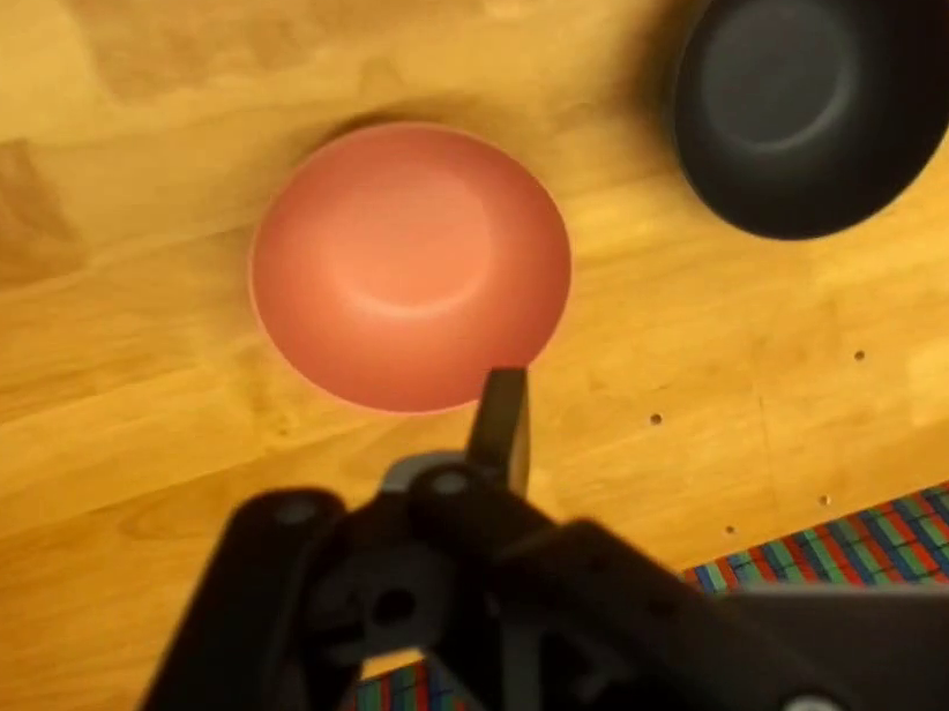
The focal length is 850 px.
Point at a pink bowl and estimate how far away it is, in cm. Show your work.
Position in the image: (411, 261)
Endpoints: (292, 179), (530, 361)
Size in pixels = sqrt((530 - 292)^2 + (361 - 179)^2) = 300 px
Physical size ≈ 17.1 cm
Depth = focal length * physical size / size in pixels = 850 * 17.1 / 300 = 48.5 cm
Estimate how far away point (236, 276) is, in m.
0.496
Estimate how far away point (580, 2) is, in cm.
47.4
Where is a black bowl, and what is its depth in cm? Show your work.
Position in the image: (821, 59)
Endpoints: (706, 7), (929, 158)
Size in pixels = sqrt((929 - 706)^2 + (158 - 7)^2) = 269 px
Physical size ≈ 16.2 cm
Depth = focal length * physical size / size in pixels = 850 * 16.2 / 269 = 51.2 cm
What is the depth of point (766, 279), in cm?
57.8
